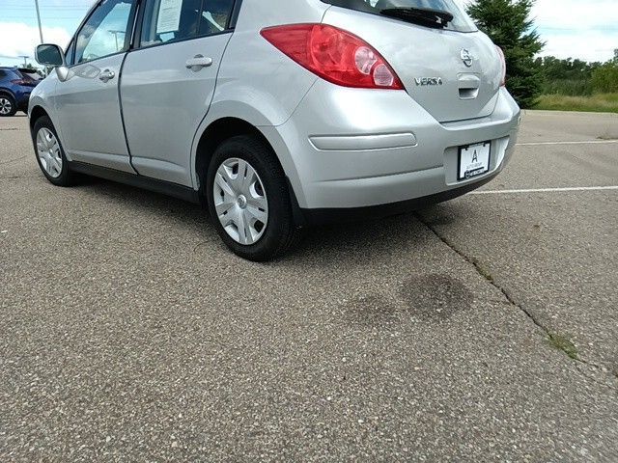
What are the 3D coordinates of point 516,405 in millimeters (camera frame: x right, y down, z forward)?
(683, 575, 1627)

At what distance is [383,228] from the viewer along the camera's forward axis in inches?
130

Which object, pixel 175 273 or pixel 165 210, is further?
pixel 165 210

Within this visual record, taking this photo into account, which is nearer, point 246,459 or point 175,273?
point 246,459

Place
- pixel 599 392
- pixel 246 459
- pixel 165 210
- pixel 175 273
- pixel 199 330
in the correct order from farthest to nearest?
1. pixel 165 210
2. pixel 175 273
3. pixel 199 330
4. pixel 599 392
5. pixel 246 459

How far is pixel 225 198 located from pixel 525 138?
7.75 meters

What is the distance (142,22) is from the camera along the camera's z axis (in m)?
3.27

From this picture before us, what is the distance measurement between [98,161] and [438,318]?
2930 mm

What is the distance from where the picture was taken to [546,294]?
2379 millimetres

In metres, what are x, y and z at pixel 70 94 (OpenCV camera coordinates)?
(-1.92, -1.11, 3.97)

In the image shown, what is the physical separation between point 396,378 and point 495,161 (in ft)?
5.42

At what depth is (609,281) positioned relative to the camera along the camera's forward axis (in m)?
2.54

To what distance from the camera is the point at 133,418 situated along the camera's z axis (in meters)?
1.58

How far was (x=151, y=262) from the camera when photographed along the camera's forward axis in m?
2.80

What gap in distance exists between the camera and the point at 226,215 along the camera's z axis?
2848mm

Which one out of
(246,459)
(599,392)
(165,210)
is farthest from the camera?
(165,210)

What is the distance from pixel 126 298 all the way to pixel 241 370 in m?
0.86

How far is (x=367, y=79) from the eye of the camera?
7.29 feet

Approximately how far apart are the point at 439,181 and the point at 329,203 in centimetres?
59

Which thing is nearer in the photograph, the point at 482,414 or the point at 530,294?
the point at 482,414

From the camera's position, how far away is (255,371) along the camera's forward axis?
5.93 ft

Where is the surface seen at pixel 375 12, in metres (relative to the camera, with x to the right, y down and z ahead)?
(0.31, -1.04, 2.34)

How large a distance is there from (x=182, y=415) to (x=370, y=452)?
0.61 metres
